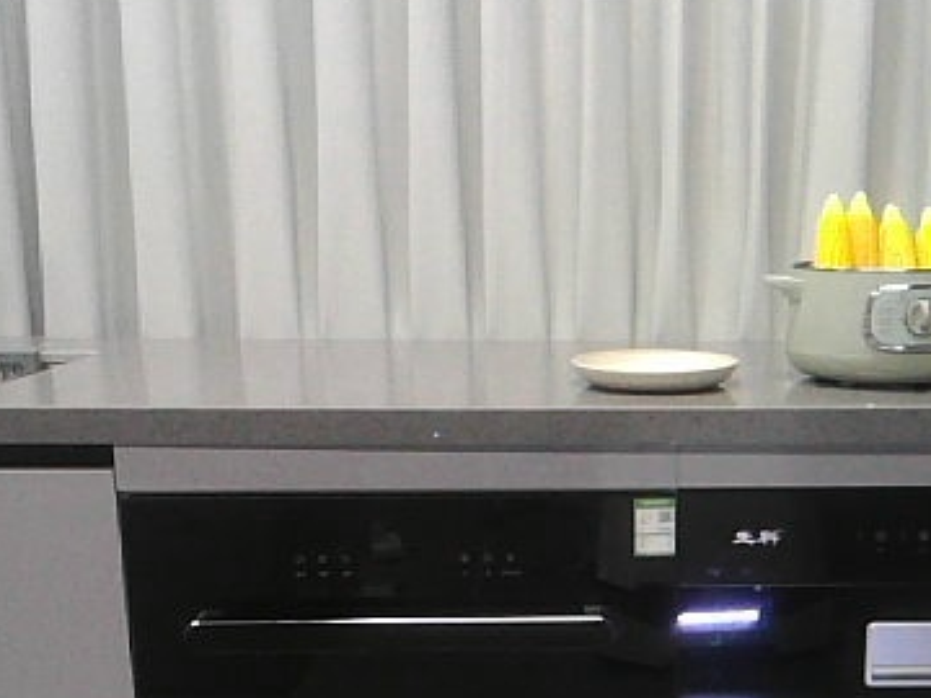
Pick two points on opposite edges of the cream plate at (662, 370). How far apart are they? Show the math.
Actual size ~ 16.9 cm
Endpoints: (577, 370), (730, 370)
Size in pixels = 730 - 577 = 153 px
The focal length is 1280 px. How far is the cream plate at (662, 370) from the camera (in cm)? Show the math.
Distance = focal length * actual size / size in pixels = 1280 * 16.9 / 153 = 141.4 cm
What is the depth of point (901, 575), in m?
1.381
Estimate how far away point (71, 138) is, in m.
1.851
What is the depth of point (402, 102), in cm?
185.4
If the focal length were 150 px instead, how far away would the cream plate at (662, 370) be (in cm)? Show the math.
Distance = focal length * actual size / size in pixels = 150 * 16.9 / 153 = 16.6 cm
